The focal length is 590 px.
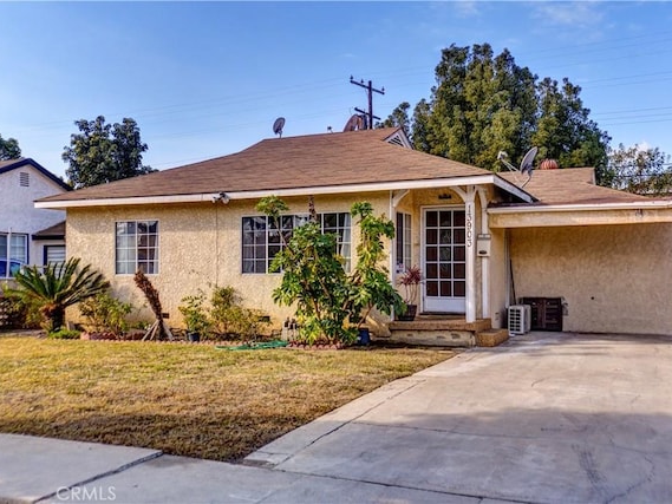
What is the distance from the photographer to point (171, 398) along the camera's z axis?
22.0 feet

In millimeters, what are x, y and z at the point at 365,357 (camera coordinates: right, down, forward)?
(474, 1682, 9405)

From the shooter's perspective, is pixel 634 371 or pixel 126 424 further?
pixel 634 371

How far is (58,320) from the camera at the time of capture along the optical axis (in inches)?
527

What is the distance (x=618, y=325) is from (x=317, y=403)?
9119 millimetres

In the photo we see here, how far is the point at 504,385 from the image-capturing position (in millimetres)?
7258

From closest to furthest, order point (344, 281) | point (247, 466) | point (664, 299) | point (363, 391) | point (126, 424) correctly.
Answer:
point (247, 466) → point (126, 424) → point (363, 391) → point (344, 281) → point (664, 299)

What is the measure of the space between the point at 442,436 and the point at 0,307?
12380 mm

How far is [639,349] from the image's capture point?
10.2 metres

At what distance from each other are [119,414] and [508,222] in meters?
8.32

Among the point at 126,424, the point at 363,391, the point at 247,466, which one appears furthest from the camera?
the point at 363,391

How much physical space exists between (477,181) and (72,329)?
945 cm

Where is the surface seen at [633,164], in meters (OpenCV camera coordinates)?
(12.57, -3.69, 24.53)

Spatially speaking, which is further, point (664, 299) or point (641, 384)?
point (664, 299)

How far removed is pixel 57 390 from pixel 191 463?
3488 millimetres

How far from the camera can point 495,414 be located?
5876 mm

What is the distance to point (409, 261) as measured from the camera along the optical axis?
12.4 m

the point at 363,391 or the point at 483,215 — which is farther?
the point at 483,215

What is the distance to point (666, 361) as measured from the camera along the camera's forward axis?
8.92 metres

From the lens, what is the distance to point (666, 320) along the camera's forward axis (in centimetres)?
1243

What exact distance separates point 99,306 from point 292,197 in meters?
4.86

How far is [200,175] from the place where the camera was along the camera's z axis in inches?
542

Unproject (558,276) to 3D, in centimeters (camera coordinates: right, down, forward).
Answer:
(508, 57, 1332)
